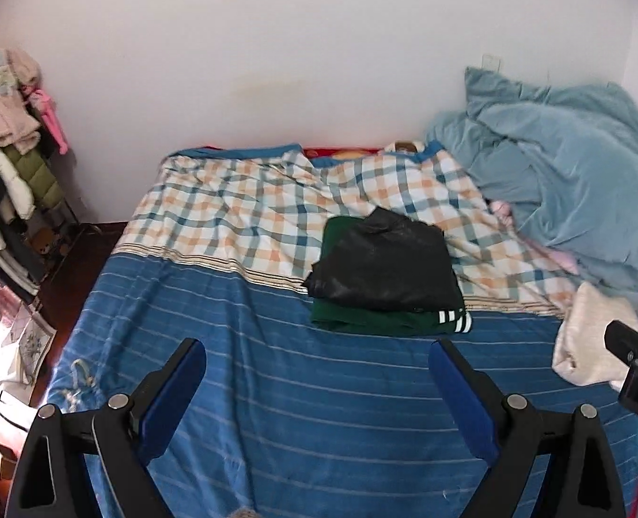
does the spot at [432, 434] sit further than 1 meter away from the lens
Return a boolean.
False
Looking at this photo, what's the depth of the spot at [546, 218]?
0.554 meters from the camera.
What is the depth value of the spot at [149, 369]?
Looks like 0.511 meters.
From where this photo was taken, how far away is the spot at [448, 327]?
That's 0.527 meters.
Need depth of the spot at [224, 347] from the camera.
0.550 meters from the camera.
